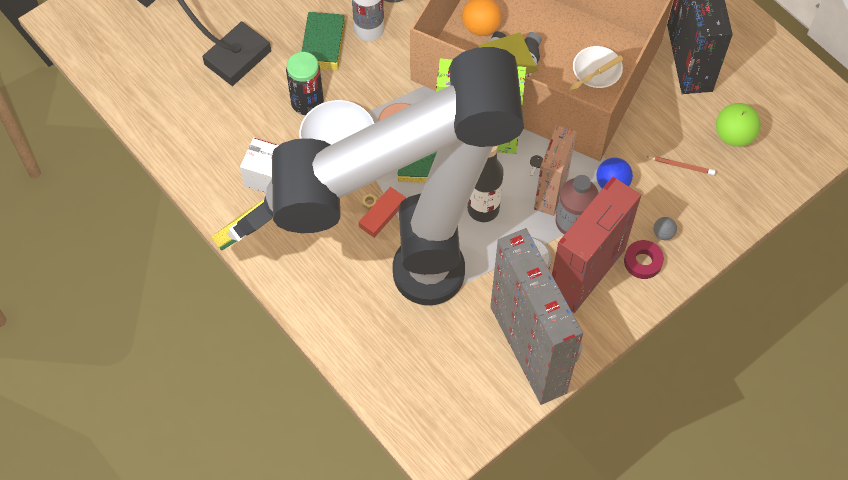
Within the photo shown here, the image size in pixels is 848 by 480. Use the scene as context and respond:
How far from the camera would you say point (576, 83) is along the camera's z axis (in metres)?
2.695

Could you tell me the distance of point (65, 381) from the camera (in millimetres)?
3103

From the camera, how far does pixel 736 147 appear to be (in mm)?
2668

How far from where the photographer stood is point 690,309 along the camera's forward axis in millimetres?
3184

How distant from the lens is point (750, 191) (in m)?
2.626

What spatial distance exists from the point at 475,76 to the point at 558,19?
0.853m

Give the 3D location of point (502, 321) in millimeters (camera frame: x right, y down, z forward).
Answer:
(137, 142, 2470)

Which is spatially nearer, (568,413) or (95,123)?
(568,413)

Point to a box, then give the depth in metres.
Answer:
[699, 42], 2.562 metres

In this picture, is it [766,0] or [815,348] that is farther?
[766,0]

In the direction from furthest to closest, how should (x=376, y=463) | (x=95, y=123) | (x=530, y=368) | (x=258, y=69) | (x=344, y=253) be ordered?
(x=95, y=123) → (x=376, y=463) → (x=258, y=69) → (x=344, y=253) → (x=530, y=368)

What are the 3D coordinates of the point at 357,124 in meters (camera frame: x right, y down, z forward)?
(-0.126, -0.218, 2.669)

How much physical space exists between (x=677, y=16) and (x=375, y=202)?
0.683 m

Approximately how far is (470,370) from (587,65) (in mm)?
671

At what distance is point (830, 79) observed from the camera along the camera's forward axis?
273.6cm

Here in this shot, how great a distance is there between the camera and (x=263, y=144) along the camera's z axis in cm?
258.1

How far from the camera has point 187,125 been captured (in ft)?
8.812

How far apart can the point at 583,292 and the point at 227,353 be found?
991mm
